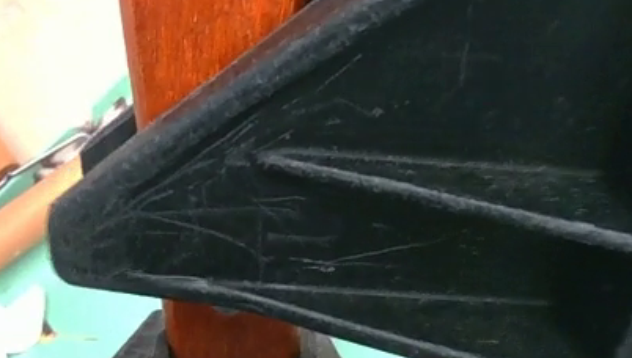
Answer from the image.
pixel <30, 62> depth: 481 mm.
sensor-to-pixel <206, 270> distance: 93 mm.
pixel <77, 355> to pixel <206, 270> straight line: 353 mm.
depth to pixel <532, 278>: 95 mm.
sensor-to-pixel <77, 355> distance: 406 mm.
